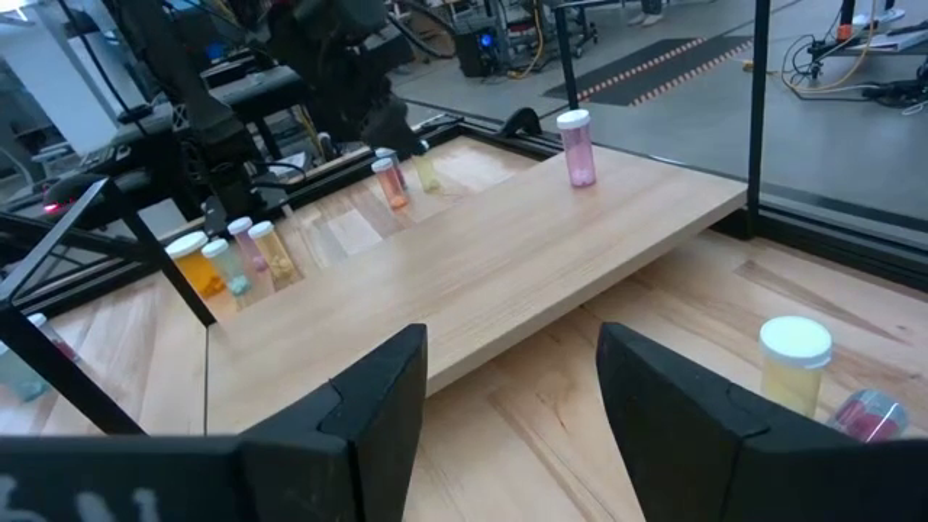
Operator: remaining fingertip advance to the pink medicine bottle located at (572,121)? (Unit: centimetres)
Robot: 30.3 cm
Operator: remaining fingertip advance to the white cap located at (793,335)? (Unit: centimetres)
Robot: 8.4 cm
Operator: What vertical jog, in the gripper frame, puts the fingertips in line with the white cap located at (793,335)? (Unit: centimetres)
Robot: 4.6 cm down
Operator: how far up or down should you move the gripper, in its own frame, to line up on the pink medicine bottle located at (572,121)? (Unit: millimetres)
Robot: 29 mm up
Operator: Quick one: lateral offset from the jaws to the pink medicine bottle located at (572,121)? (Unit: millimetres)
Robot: 69 mm to the right
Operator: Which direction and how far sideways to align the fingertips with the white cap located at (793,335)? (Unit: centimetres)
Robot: 12.9 cm to the right
